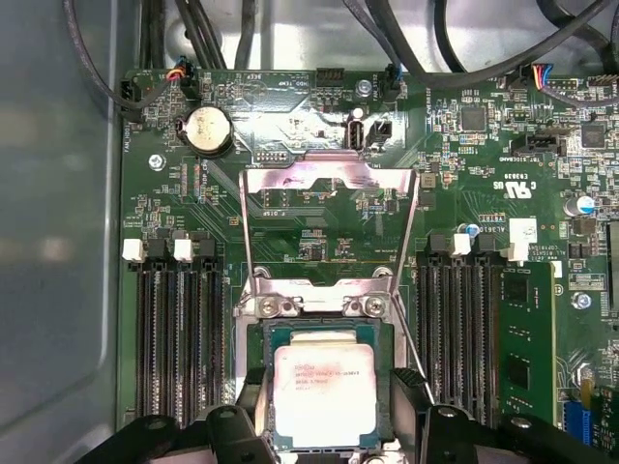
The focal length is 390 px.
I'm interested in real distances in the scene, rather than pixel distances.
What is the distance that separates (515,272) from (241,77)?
148mm

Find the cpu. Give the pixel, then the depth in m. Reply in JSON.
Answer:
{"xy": [322, 391], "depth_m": 0.163}

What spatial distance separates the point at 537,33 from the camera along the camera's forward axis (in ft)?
0.645

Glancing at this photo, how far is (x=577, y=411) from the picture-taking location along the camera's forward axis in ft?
0.548

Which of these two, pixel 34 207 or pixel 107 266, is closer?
pixel 34 207

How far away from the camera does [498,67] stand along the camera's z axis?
173 millimetres

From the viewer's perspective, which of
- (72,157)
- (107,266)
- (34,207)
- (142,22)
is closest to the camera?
(34,207)

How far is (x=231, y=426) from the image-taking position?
0.328 feet

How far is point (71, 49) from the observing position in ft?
0.455

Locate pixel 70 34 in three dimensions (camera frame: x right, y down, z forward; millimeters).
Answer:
(-86, -74, 138)

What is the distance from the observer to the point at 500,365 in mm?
165

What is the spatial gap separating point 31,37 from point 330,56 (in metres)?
0.126

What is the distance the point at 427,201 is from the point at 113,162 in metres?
0.142

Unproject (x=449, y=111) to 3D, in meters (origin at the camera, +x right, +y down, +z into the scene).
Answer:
(0.067, -0.059, 0.180)

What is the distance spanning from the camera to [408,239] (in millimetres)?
175

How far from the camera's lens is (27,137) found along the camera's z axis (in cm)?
11.7

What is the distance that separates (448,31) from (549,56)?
0.176 feet

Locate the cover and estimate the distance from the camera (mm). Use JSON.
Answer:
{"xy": [329, 167], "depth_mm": 174}

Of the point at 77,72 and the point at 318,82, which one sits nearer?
the point at 77,72
